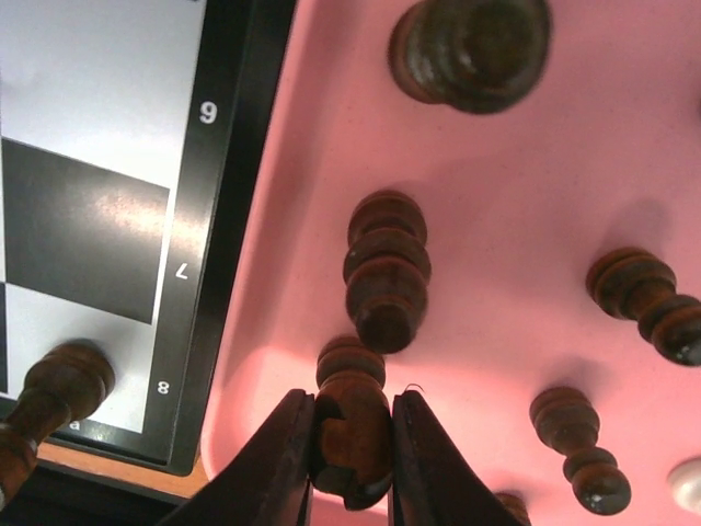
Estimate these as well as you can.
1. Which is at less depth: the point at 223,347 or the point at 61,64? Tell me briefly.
The point at 61,64, by the look of it.
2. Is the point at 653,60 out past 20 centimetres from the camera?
No.
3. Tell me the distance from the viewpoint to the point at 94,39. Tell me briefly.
Roughly 7.0 centimetres.
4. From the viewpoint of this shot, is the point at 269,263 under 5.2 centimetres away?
No.
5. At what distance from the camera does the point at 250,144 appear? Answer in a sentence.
The camera is 7.7 centimetres from the point at 250,144.
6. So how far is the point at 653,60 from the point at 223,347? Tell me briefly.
Close to 10.3 centimetres.
